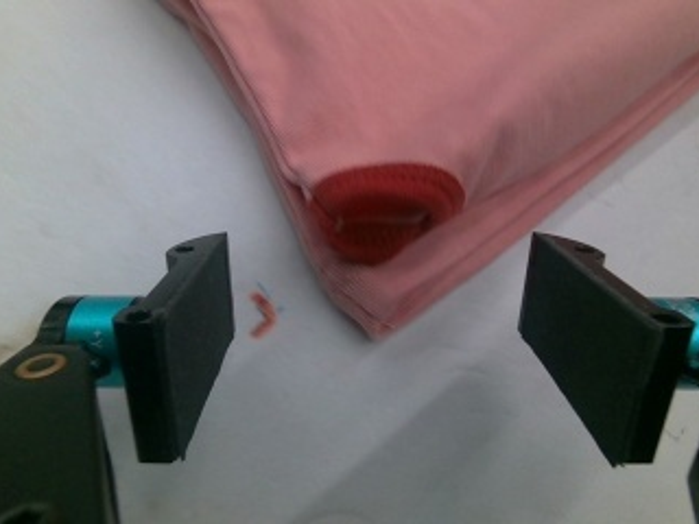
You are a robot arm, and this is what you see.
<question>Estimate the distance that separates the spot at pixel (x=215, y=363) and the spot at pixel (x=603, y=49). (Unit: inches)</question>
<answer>I get 5.3 in.</answer>
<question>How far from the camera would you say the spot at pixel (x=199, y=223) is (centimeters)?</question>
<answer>Maybe 12.2 cm.</answer>
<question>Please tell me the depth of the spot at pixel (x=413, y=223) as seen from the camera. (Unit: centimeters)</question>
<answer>The spot at pixel (x=413, y=223) sits about 10.7 cm away.</answer>
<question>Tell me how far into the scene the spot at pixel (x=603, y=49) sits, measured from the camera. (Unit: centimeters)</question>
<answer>Depth: 13.6 cm.</answer>
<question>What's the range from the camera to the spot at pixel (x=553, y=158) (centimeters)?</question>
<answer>That's 13.8 cm.</answer>
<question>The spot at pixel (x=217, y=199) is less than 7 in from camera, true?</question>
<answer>yes</answer>
